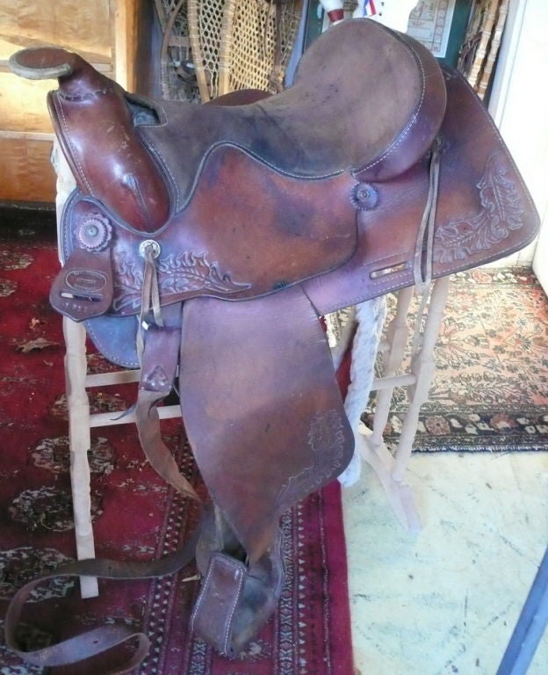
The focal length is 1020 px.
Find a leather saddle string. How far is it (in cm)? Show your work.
Position in the image: (425, 242)
Edge pixels: (414, 352), (437, 138)
Size in pixels = sqrt((437 - 414)^2 + (352 - 138)^2) = 215 px
Actual size: about 31.6 cm
Distance = focal length * actual size / size in pixels = 1020 * 31.6 / 215 = 149.9 cm
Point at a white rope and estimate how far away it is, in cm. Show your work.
Position in the image: (362, 373)
Edge pixels: (346, 485), (372, 299)
Size in pixels = sqrt((372 - 346)^2 + (485 - 299)^2) = 188 px
Actual size: about 31.2 cm
Distance = focal length * actual size / size in pixels = 1020 * 31.2 / 188 = 169.3 cm
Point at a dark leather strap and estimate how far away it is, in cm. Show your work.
Position in the image: (155, 393)
Edge pixels: (164, 310), (166, 481)
Size in pixels = sqrt((166 - 164)^2 + (481 - 310)^2) = 171 px
Actual size: about 23.2 cm
Distance = focal length * actual size / size in pixels = 1020 * 23.2 / 171 = 138.4 cm
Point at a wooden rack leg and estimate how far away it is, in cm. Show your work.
Position in the image: (79, 446)
Edge pixels: (71, 320), (87, 597)
Size in pixels = sqrt((87 - 71)^2 + (597 - 320)^2) = 277 px
Actual size: about 42.6 cm
Distance = focal length * actual size / size in pixels = 1020 * 42.6 / 277 = 156.9 cm
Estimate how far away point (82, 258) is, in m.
1.333
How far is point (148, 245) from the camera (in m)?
1.339
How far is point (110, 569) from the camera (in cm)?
168.0
